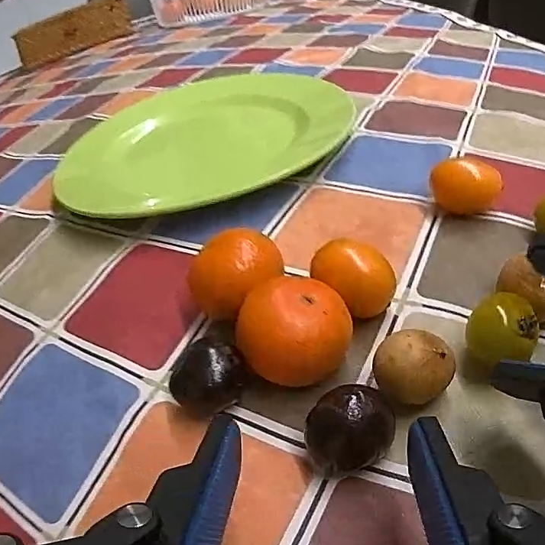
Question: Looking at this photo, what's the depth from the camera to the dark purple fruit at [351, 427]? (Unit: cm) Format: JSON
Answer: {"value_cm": 13.9}

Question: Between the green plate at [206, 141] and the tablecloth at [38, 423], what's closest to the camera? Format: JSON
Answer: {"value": "tablecloth"}

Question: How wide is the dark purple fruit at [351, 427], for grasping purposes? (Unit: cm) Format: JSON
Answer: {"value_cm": 2.9}

